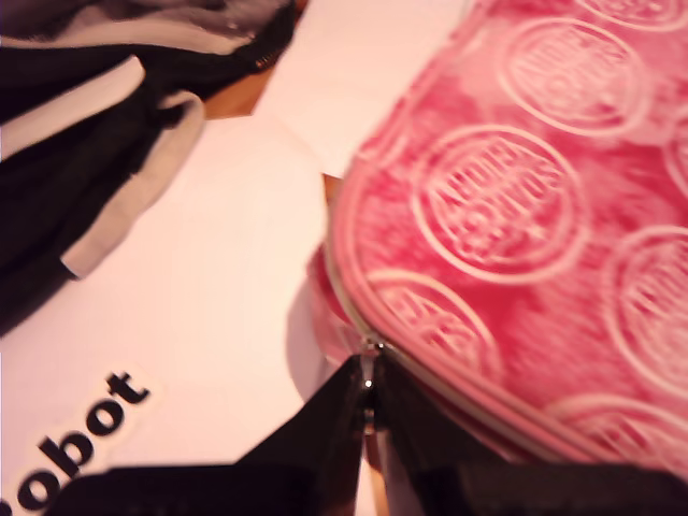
[INFO] the spot at pixel (14, 402) depth (from camera): 22 centimeters
[INFO] estimated depth of the spot at pixel (555, 160): 17 centimeters
[INFO] the spot at pixel (168, 314) depth: 24 centimeters
[INFO] farther from viewpoint the spot at pixel (517, 332) vs the spot at pixel (229, 357): the spot at pixel (229, 357)
[INFO] the spot at pixel (133, 302) camera distance: 24 centimeters
